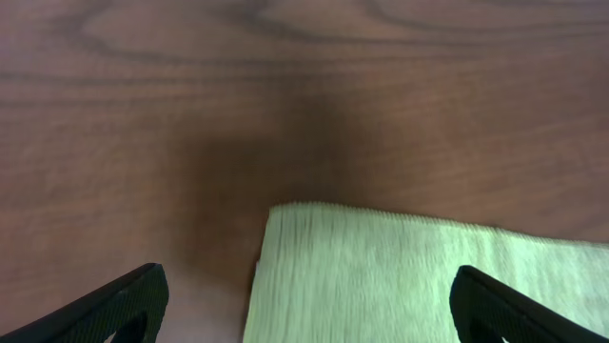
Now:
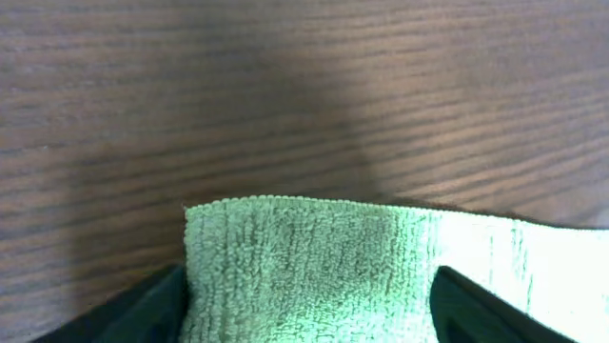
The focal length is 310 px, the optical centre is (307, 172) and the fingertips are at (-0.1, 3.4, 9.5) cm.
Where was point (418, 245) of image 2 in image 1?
[420, 244]
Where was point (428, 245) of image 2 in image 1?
[427, 243]
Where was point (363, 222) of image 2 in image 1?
[382, 224]
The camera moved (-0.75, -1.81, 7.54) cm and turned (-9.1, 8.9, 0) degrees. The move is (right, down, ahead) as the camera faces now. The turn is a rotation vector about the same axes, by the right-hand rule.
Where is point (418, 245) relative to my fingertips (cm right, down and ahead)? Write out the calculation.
In image 1: (420, 244)
Lens distortion: small
Corrected for the turn = (420, 244) rotated by (9.1, -8.9, 0) degrees = (366, 192)
Disparity in y = 192 − 245 = -53 px
Pixels from centre = 192 − 172 = 20 px
Depth = (focal length × move down − pixels from centre × move ahead) ÷ disparity = (310 × (-1.81) − 20 × 7.54) ÷ (-53) = (-561.1 − 150.8) ÷ (-53) = -711.9 ÷ (-53) = 13.4 cm
Right of the camera = (x − centre x) × depth ÷ focal length = (418 − 307) × 13.4 ÷ 310 = 4.8 cm
Down from the camera = (y − centre y) × depth ÷ focal length = (245 − 172) × 13.4 ÷ 310 = 3.2 cm
Offset = (right, down, depth) − fingertips = (4.8, 3.2, 13.4) − (-0.1, 3.4, 9.5) = (4.9, -0.2, 3.9) cm
Would closing now pinch that exact spot? no
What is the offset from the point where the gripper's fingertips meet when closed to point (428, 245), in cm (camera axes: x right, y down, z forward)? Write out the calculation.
In image 1: (427, 243)
Lens distortion: small
Corrected for the turn = (427, 243) rotated by (9.1, -8.9, 0) degrees = (372, 190)
Disparity in x = 372 − 428 = -56 px
Pixels from centre = 372 − 307 = 65 px
Depth = (focal length × move right − pixels from centre × move ahead) ÷ disparity = (310 × (-0.75) − 65 × 7.54) ÷ (-56) = (-232.5 − 490.1) ÷ (-56) = -722.6 ÷ (-56) = 12.9 cm
Right of the camera = (x − centre x) × depth ÷ focal length = (428 − 307) × 12.9 ÷ 310 = 5.0 cm
Down from the camera = (y − centre y) × depth ÷ focal length = (245 − 172) × 12.9 ÷ 310 = 3.0 cm
Offset = (right, down, depth) − fingertips = (5.0, 3.0, 12.9) − (-0.1, 3.4, 9.5) = (5.1, -0.4, 3.4) cm
Would closing now pinch that exact spot? no
